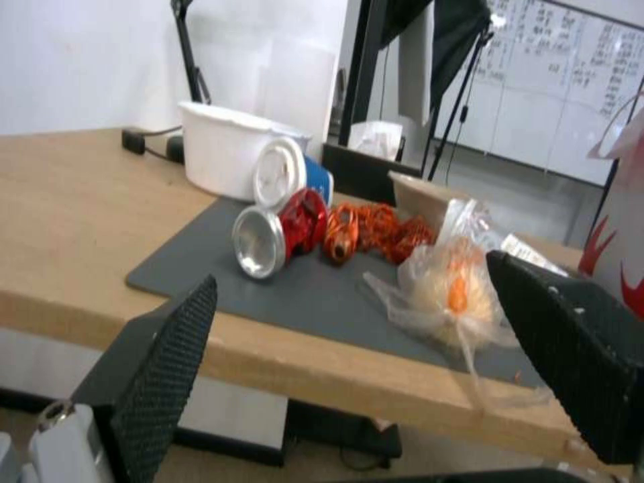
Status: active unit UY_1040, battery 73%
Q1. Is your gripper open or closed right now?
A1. It's open.

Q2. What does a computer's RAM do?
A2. RAM temporarily holds the data and programs a computer is currently using.

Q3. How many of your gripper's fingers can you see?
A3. I can see two gripper fingers.

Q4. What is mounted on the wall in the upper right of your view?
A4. A whiteboard with writing.

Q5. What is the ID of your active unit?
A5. The active unit is UY_1040.

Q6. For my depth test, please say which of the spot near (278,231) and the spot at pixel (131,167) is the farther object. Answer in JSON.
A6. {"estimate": "spot at pixel (131,167)"}

